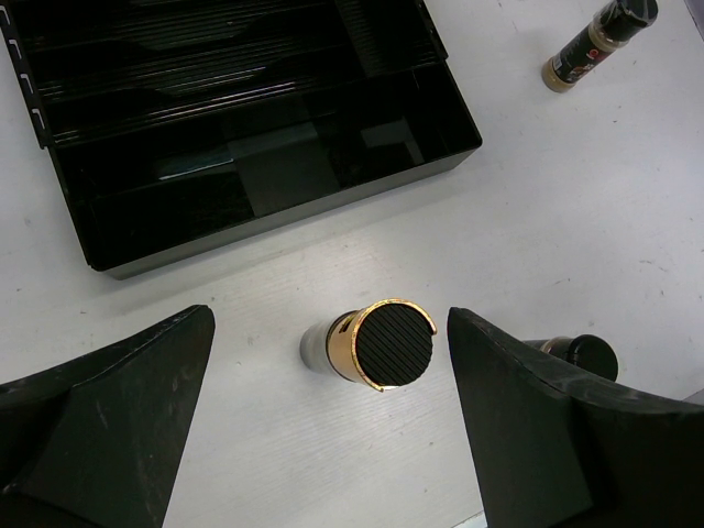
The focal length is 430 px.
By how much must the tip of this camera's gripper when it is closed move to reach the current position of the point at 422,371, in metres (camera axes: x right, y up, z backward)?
(0.042, -0.031, -0.050)

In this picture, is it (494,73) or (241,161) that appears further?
(494,73)

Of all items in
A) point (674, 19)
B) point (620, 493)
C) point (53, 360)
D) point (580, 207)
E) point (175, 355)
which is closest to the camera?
point (620, 493)

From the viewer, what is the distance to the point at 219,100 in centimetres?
35.5

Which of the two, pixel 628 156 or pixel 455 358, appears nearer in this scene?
pixel 455 358

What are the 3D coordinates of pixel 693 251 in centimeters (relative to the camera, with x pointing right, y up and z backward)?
(38.8, 1.9, -47.3)

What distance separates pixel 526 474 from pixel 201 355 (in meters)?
0.10

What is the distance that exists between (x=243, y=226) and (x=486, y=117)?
0.28 m

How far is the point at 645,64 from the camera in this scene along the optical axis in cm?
50.9

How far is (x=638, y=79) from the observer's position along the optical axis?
0.50 m

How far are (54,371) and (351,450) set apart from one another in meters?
0.30

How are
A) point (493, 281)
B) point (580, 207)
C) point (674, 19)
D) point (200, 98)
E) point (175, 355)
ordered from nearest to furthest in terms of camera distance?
point (175, 355) < point (200, 98) < point (493, 281) < point (580, 207) < point (674, 19)

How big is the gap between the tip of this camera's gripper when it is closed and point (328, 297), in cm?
22.0

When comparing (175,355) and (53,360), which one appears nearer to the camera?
(175,355)

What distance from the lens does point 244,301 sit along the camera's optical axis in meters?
0.35

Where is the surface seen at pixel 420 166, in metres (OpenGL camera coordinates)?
(0.064, 0.084, -0.358)

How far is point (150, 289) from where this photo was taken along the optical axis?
336mm

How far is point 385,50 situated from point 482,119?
120 millimetres

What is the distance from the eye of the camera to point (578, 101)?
47.4cm

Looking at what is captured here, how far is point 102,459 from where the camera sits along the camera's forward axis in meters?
0.09

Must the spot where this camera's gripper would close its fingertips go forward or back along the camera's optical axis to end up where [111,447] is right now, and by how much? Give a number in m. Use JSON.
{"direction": "back", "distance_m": 0.061}

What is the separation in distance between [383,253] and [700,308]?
0.36m

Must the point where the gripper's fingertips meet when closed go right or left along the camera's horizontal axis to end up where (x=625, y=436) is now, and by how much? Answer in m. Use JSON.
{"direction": "right", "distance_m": 0.041}

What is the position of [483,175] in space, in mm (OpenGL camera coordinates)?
(139, 92, -427)

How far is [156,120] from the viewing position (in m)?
0.33

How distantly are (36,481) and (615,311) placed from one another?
49.0cm

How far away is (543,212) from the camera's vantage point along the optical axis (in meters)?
0.44
